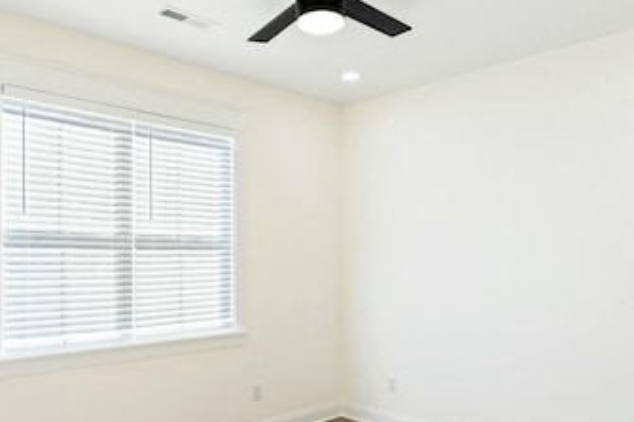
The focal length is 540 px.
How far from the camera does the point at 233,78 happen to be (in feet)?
13.5

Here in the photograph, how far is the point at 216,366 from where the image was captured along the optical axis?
3.81m

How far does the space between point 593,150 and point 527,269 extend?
850mm

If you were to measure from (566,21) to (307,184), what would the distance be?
7.20 feet

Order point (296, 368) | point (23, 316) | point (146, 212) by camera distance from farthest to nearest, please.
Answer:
point (296, 368), point (146, 212), point (23, 316)

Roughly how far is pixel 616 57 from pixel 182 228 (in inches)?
116

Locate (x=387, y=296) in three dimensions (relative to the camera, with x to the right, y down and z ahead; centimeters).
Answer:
(58, 72, 445)

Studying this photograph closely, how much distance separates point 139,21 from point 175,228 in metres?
1.30

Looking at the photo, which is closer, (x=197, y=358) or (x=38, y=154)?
(x=38, y=154)

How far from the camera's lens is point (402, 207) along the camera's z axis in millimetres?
4409

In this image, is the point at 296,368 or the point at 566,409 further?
the point at 296,368

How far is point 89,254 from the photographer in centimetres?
325

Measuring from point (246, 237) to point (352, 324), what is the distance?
1307 mm

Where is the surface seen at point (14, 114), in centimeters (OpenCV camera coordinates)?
(-170, -53, 303)

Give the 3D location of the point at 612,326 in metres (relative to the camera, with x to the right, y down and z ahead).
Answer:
(1.78, 0.71, 3.25)

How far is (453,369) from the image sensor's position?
3.97 m

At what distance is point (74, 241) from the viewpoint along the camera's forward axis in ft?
10.5

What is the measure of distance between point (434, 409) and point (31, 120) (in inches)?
133

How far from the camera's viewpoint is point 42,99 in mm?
3115

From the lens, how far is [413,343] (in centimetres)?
423

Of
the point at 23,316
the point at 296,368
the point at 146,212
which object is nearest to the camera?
the point at 23,316

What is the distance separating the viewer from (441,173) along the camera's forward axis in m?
4.18
